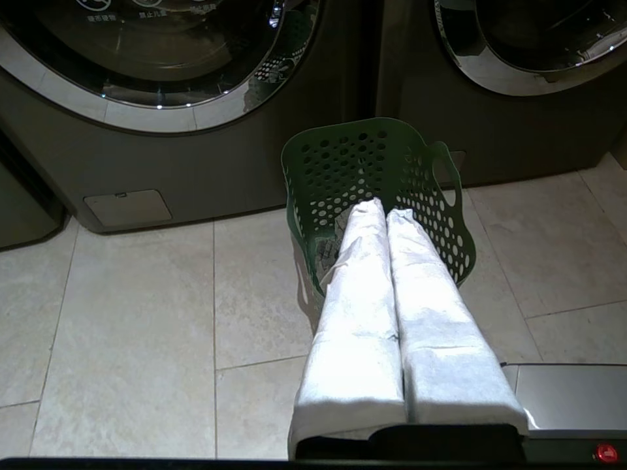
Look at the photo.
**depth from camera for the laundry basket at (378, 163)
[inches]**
approximately 36.5 in

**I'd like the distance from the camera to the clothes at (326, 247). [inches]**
approximately 38.7 in

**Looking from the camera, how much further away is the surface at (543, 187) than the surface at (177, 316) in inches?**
approximately 6.6 in

